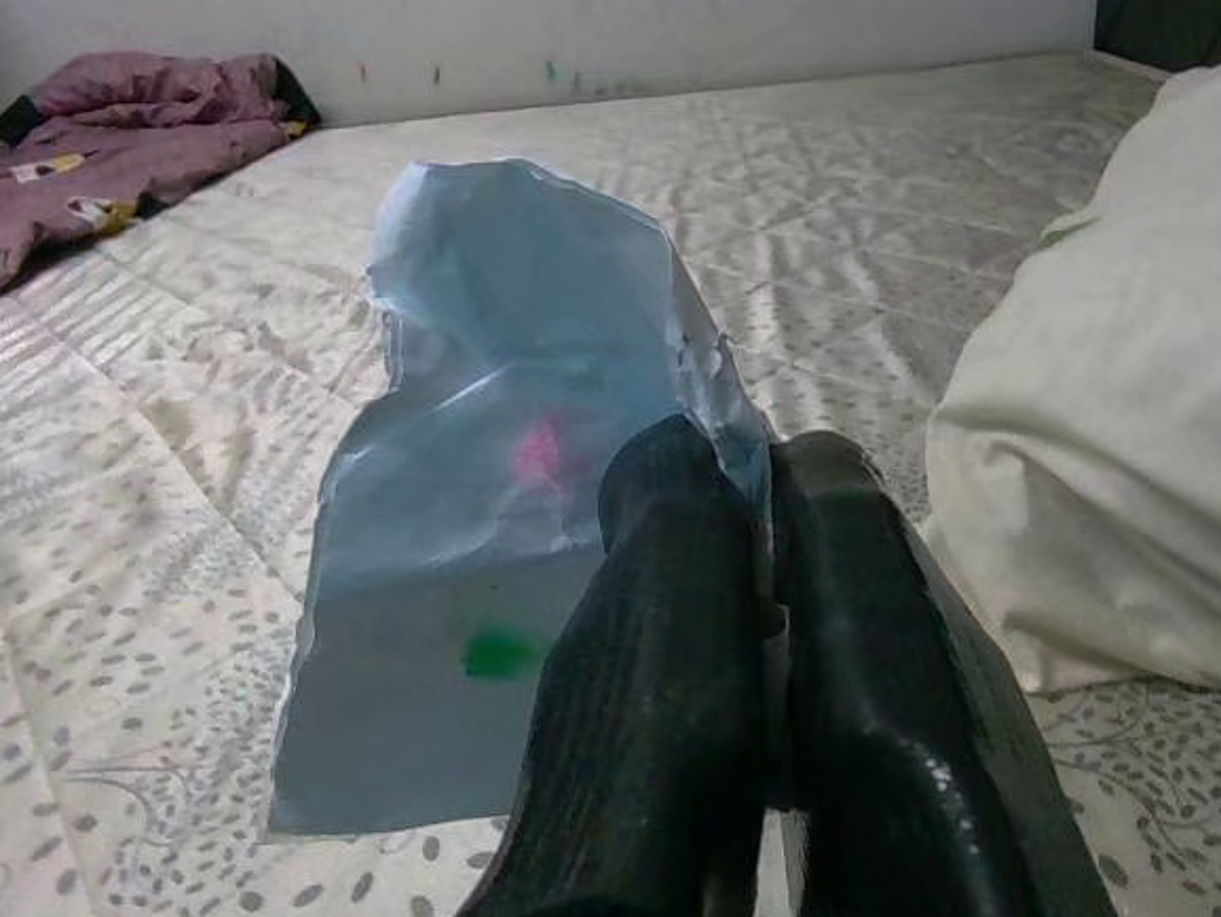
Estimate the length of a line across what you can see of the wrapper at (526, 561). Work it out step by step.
Real size ≈ 8.8 cm
Endpoints: (472, 819), (604, 197)
Size in pixels = √((604 − 472)² + (819 − 197)²) = 636 px
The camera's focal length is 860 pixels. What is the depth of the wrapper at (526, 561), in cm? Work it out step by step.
Depth = focal length × real size / size in pixels = 860 × 8.8 / 636 = 11.9 cm
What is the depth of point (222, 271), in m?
0.802
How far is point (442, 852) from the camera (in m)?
0.261
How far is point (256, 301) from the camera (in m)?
0.721
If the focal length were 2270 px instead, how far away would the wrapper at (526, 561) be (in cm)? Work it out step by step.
Depth = focal length × real size / size in pixels = 2270 × 8.8 / 636 = 31.4 cm
